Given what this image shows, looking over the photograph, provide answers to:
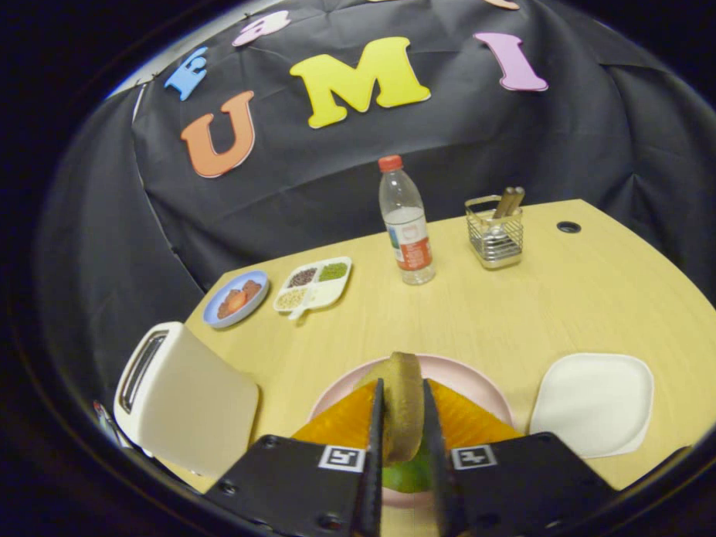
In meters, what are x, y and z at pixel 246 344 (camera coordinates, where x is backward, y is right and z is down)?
(-0.414, -0.216, 0.158)

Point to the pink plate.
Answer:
[476,386]

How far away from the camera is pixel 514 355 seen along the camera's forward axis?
9.20 inches

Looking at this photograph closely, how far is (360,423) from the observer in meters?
0.089

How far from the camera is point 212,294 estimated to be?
0.682 meters

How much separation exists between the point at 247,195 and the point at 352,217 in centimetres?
36.2

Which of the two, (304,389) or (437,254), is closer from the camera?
(304,389)

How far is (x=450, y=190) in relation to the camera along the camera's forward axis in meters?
0.664

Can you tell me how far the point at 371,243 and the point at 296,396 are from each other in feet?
1.429

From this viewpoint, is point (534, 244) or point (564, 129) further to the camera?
point (564, 129)

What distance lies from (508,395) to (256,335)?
0.420 metres

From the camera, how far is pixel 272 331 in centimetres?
42.7

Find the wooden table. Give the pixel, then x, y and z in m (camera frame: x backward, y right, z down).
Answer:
(588,300), at (-0.239, 0.325, 0.053)

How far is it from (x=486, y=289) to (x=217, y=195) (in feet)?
2.779

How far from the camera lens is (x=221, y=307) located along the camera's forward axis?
1.793 ft

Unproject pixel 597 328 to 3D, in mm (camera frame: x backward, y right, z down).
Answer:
(-197, 302, 90)

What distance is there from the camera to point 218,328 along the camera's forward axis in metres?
0.496

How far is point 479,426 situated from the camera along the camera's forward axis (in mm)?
74

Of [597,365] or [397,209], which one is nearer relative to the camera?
[597,365]
